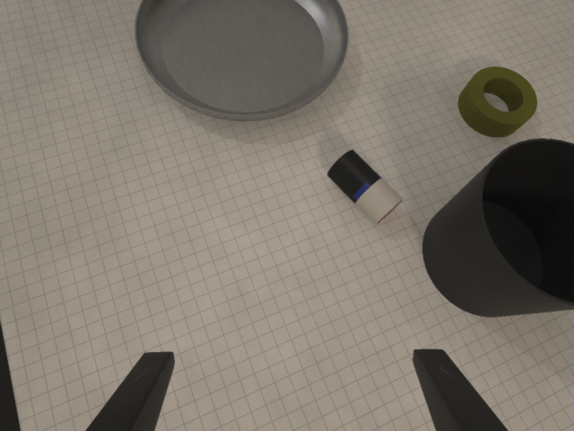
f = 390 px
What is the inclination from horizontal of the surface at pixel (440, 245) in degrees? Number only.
87
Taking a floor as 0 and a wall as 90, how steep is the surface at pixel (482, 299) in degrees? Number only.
87
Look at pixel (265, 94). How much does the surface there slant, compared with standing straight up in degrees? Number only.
90
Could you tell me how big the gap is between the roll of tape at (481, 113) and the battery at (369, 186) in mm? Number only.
100
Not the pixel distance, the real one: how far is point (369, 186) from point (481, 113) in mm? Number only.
117
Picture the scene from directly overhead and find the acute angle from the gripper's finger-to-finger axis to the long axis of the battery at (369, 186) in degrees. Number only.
49
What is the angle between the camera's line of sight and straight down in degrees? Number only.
21
